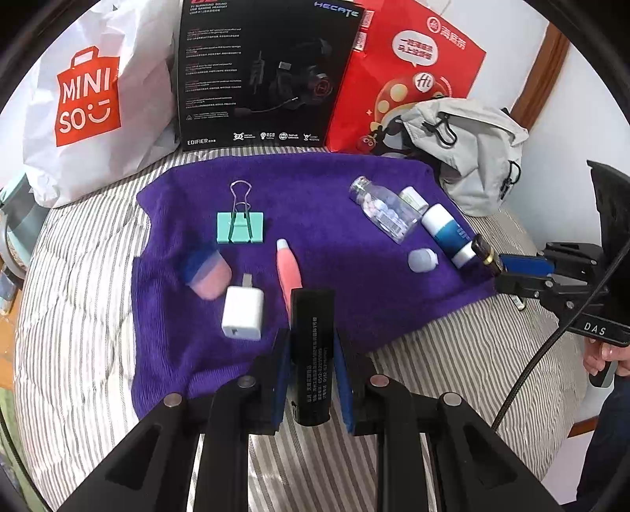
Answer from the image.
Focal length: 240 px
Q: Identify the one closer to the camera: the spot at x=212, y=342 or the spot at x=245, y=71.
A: spot at x=212, y=342
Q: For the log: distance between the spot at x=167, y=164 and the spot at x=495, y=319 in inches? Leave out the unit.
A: 18.4
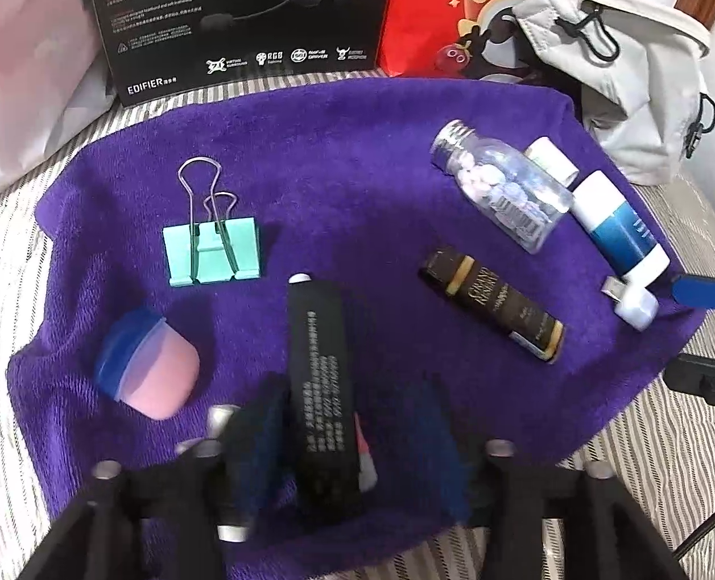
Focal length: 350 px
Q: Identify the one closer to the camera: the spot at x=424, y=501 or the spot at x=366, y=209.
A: spot at x=424, y=501
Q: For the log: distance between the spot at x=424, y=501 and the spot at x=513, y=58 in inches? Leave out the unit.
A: 13.1
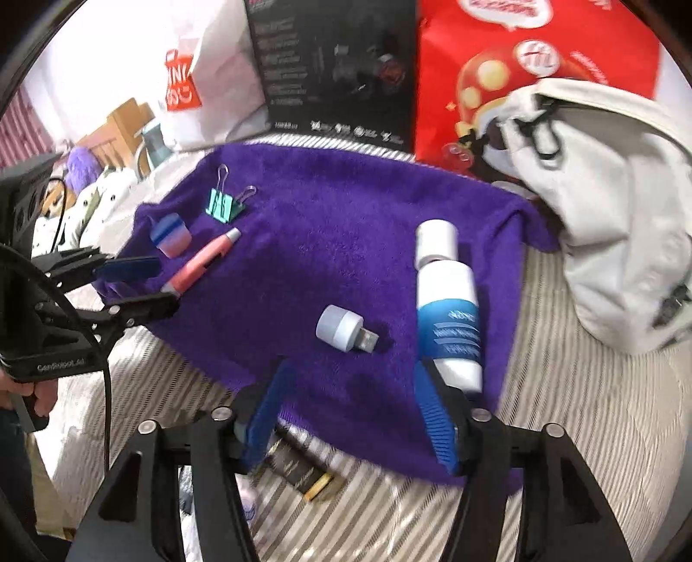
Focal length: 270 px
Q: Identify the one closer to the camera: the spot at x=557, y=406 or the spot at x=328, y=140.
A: spot at x=557, y=406
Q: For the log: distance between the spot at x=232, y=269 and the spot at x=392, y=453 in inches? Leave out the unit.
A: 7.0
